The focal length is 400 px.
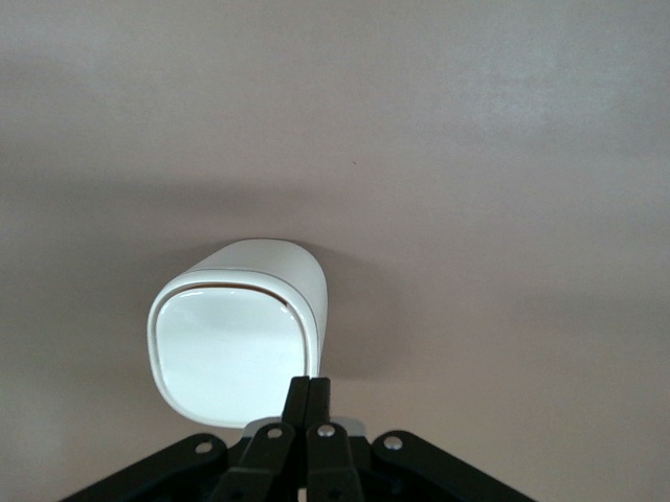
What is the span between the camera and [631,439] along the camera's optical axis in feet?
1.466

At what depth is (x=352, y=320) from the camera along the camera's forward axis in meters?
0.428

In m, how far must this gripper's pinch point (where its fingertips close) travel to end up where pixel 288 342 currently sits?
0.139

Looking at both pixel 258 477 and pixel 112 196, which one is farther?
pixel 112 196

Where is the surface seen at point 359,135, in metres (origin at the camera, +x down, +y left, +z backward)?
(-0.109, -0.018, -0.376)

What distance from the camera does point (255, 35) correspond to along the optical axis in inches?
14.08

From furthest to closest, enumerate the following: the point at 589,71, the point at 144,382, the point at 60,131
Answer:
the point at 144,382, the point at 60,131, the point at 589,71

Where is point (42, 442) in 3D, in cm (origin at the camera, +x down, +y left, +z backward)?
(24.1, 37.4, -50.3)

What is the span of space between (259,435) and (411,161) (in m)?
0.318

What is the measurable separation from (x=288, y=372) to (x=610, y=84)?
0.367 m

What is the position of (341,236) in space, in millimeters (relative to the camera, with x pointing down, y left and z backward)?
(-15, -2, -404)

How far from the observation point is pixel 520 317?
41.5 cm

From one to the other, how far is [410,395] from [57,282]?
41.0 centimetres

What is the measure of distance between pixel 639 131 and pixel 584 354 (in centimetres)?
22.6

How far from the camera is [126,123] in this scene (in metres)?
0.386

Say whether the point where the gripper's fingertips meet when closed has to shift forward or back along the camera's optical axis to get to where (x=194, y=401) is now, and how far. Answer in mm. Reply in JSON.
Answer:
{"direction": "forward", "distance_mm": 155}

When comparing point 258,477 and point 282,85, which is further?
point 282,85

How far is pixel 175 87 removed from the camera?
374 millimetres

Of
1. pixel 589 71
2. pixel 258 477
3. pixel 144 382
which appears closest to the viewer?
pixel 258 477

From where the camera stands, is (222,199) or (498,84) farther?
(222,199)

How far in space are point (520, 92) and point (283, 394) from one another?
1.073 feet

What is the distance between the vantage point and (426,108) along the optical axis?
366 millimetres

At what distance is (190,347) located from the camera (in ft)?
0.971

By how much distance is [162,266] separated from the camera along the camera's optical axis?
425 mm

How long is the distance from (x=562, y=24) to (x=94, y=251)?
49.7 cm

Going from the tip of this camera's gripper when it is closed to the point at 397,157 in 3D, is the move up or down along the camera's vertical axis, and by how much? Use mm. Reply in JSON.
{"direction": "up", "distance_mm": 142}

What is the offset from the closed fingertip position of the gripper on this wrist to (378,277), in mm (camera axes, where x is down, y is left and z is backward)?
(-27, -49, -258)
